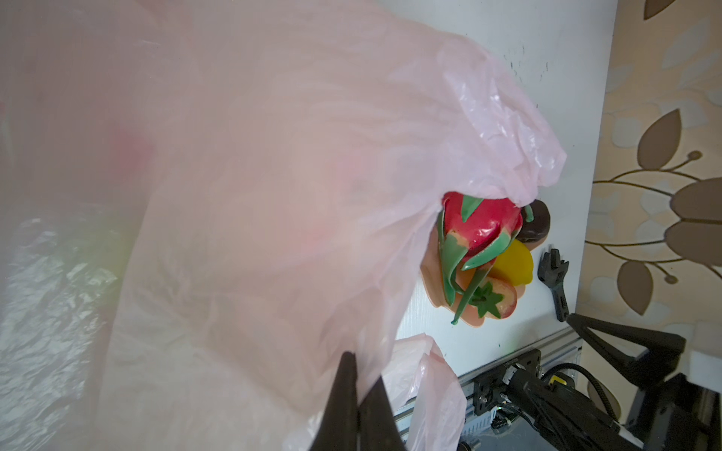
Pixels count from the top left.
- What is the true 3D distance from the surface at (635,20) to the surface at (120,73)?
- Approximately 88.0 centimetres.
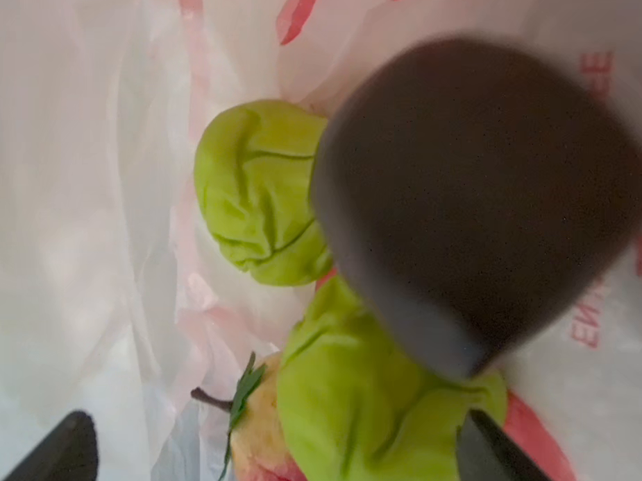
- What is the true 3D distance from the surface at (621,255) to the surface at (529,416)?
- Approximately 5.7 centimetres.
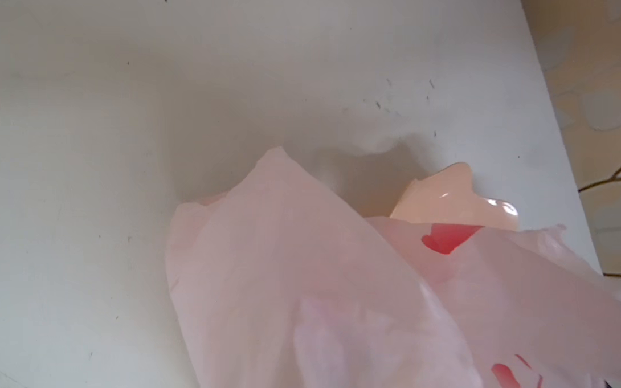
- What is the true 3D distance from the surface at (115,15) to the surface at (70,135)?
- Approximately 13.7 centimetres.
